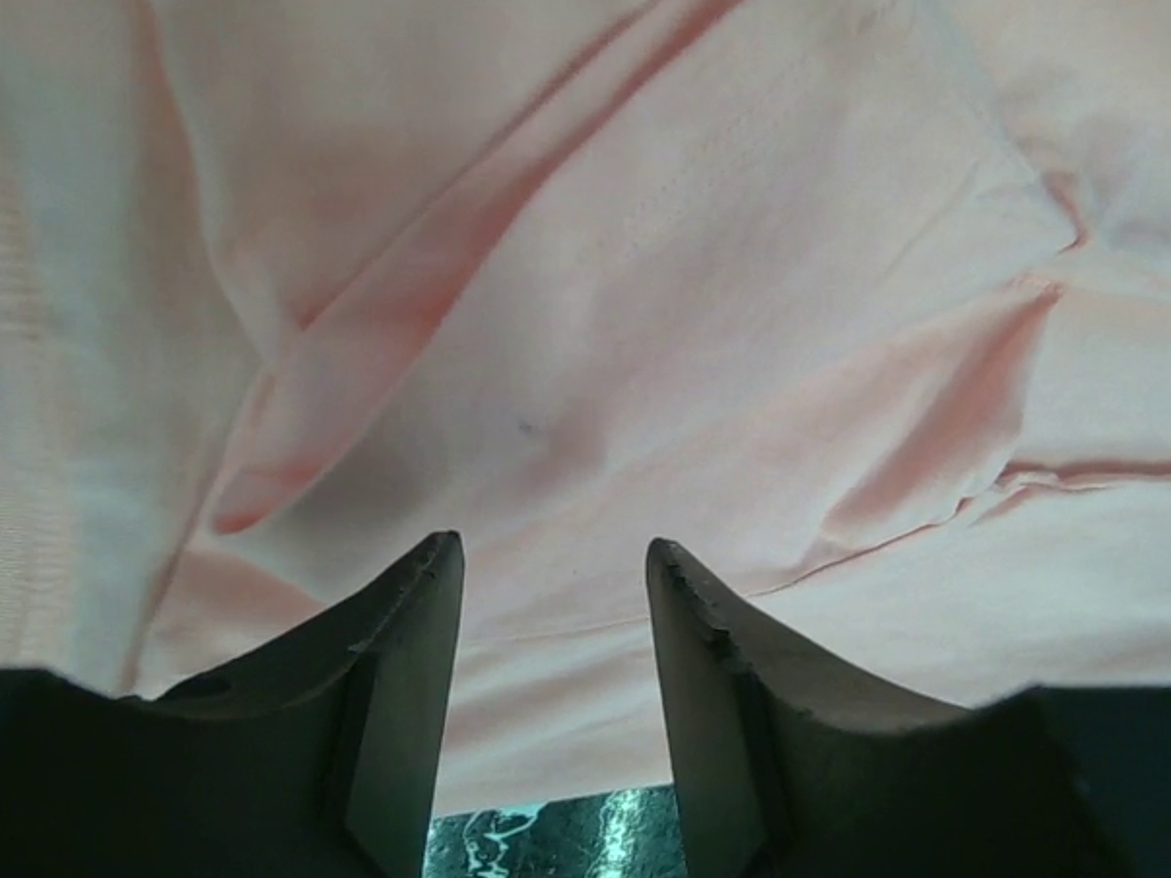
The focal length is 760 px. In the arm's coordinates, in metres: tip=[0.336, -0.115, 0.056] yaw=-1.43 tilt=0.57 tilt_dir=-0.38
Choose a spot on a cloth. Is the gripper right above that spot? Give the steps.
Cloth: at (791, 282)
Going straight down, the gripper lands at: (501, 477)
Error right in the picture ≈ 0.074 m
Error up in the picture ≈ 0.046 m
Picture right, in the arm's axes = (cos(yaw), sin(yaw)) = (cos(-1.43), sin(-1.43)) = (0.140, -0.990)
Picture up, in the arm's axes = (-sin(yaw), cos(yaw)) = (0.990, 0.140)
Move = error right · picture right + error up · picture up = 0.074 · (0.140, -0.990) + 0.046 · (0.990, 0.140) = (0.056, -0.067) m
Target = tip + move = (0.336, -0.115) + (0.056, -0.067) = (0.392, -0.182) m
Length of the move = √(0.056² + (-0.067)²) = 0.087 m
Lined up (within 0.02 m)? 0.087 ≥ 0.02, so no
